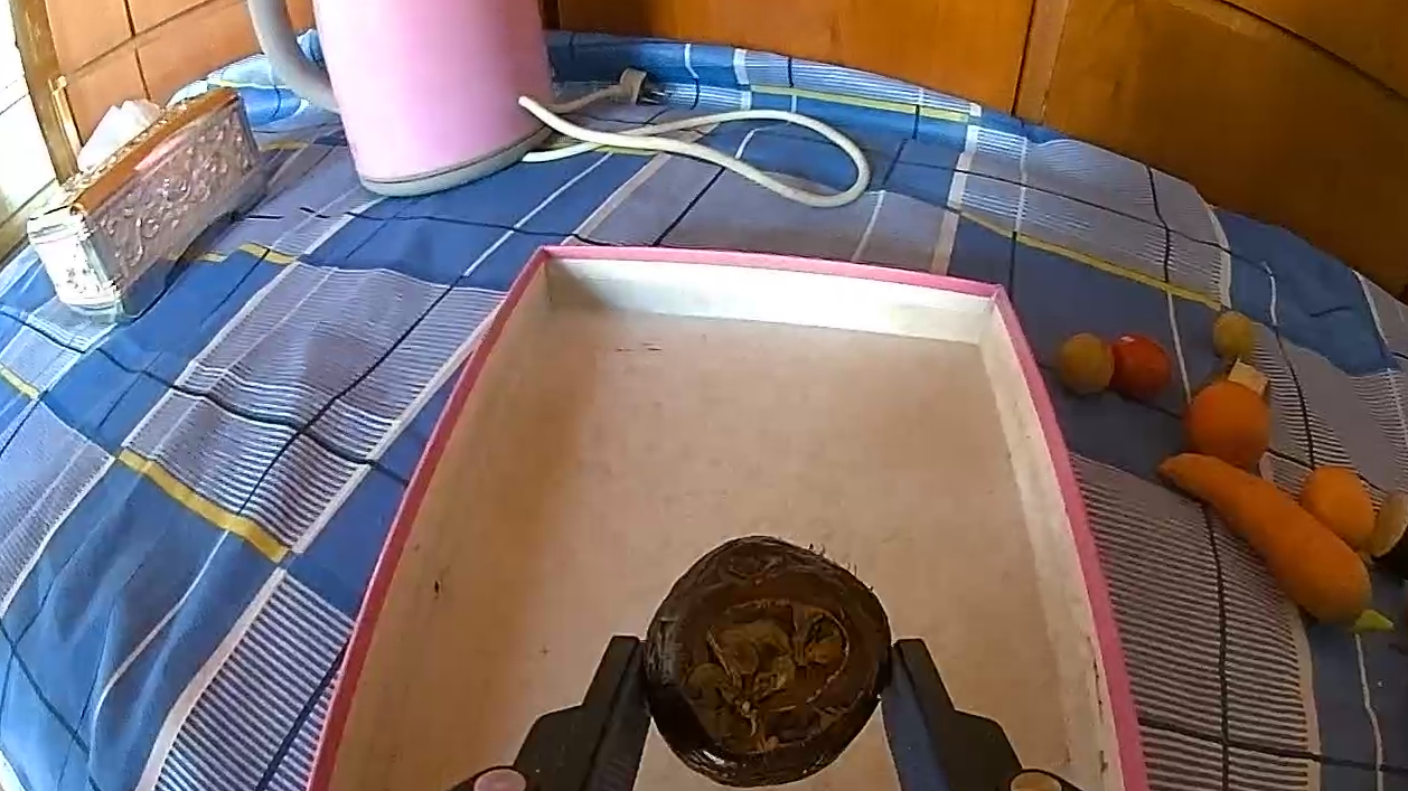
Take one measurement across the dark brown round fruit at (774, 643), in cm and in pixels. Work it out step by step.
Physical size ≈ 4.2 cm
Endpoints: (700, 774), (824, 557)
Size in the image = √((824 − 700)² + (774 − 557)²) = 250 px
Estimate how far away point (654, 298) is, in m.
0.268
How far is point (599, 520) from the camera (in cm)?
20.6
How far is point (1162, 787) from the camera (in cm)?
15.9
